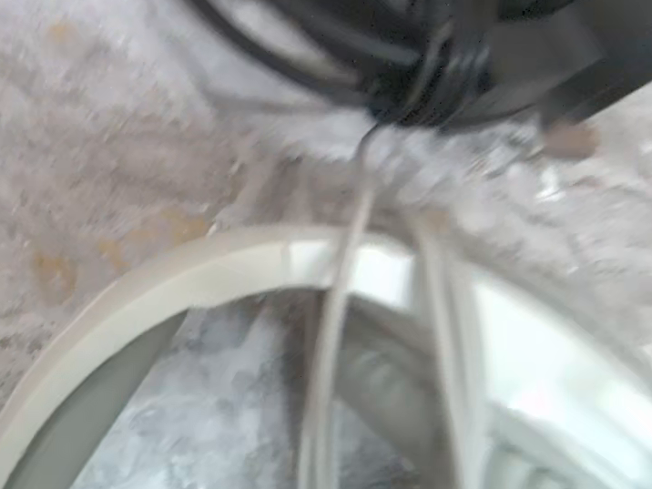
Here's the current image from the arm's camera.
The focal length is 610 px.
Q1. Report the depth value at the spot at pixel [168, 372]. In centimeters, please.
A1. Approximately 19.5 cm.

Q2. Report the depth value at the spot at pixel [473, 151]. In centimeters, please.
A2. Approximately 25.7 cm.

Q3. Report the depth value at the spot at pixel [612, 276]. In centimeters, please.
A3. Approximately 28.4 cm.

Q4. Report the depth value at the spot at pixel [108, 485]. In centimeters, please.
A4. Approximately 18.5 cm.

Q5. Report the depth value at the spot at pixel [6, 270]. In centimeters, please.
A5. Approximately 17.5 cm.

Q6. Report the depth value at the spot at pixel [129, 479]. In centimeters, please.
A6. Approximately 18.8 cm.

